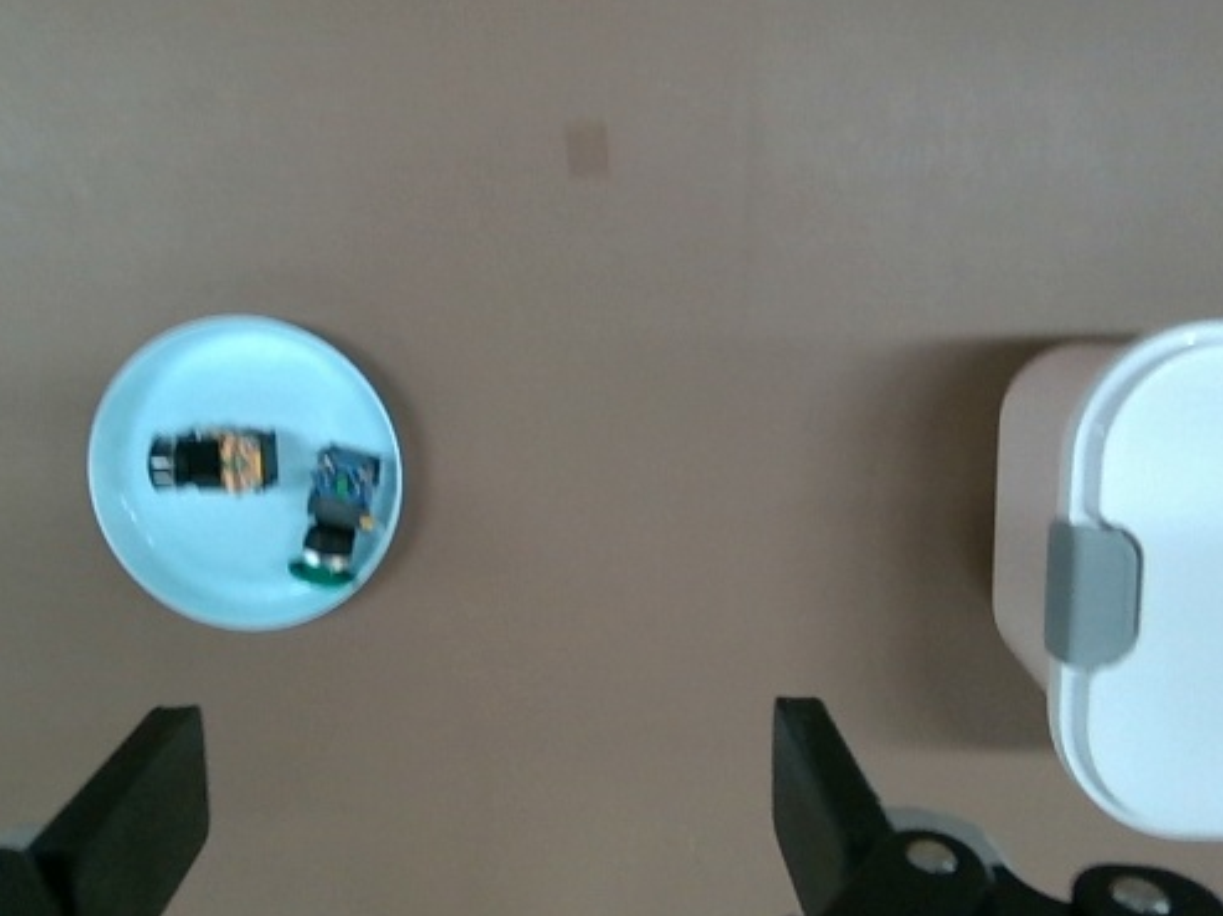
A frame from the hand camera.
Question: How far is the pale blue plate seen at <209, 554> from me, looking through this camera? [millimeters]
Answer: 583

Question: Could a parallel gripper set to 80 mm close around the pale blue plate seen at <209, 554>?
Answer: No

